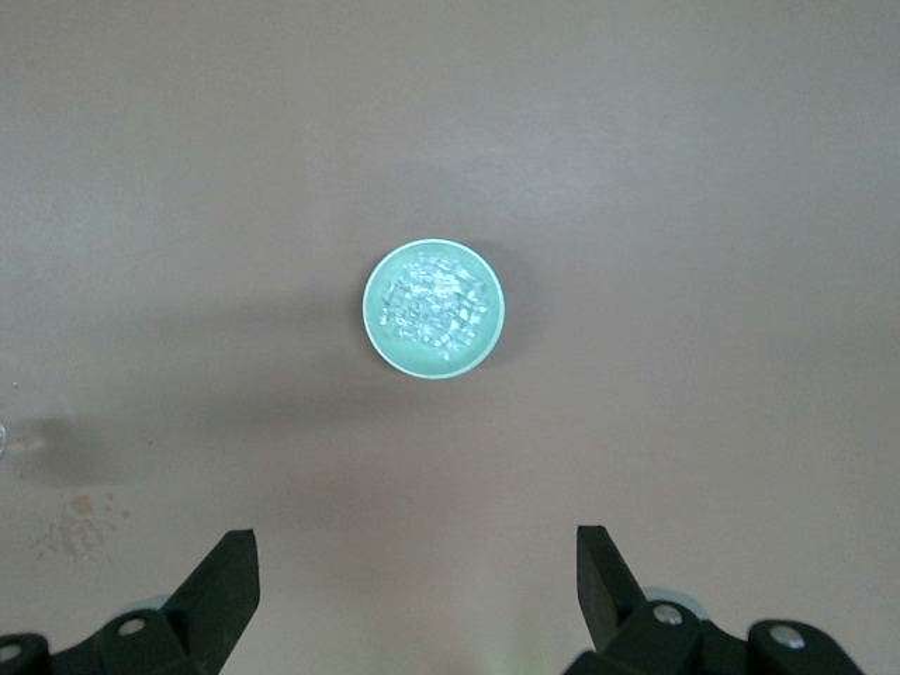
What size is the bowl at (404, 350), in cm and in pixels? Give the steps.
Real size ≈ 13.6 cm
Edge pixels: (363, 309), (504, 309)
Apparent size = 504 − 363 = 141 px
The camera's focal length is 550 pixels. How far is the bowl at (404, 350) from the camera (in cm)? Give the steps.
Depth = focal length × real size / apparent size = 550 × 13.6 / 141 = 53.0 cm
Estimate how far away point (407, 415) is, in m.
0.591
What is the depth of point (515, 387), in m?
0.585
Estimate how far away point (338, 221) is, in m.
0.549
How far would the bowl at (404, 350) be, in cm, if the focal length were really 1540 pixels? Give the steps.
Depth = focal length × real size / apparent size = 1540 × 13.6 / 141 = 148.5 cm
